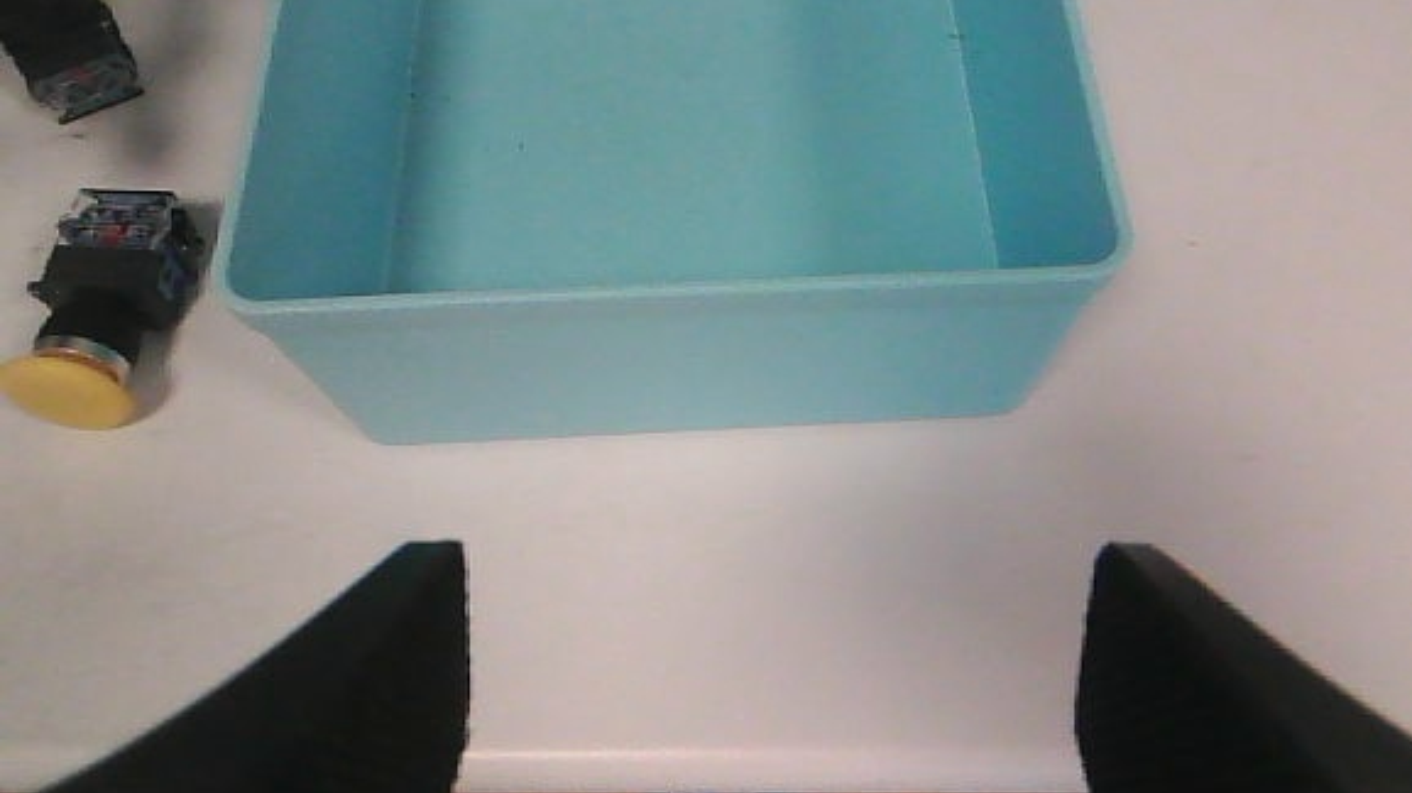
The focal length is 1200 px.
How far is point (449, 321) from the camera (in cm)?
31.8
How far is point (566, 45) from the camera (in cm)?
47.7
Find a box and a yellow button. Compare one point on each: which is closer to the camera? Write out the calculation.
Box: at (676, 111), depth ≈ 46.2 cm
Yellow button: at (74, 392), depth ≈ 38.4 cm
Comparison: 38.4 < 46.2
Closer: yellow button
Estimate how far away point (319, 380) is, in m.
0.349
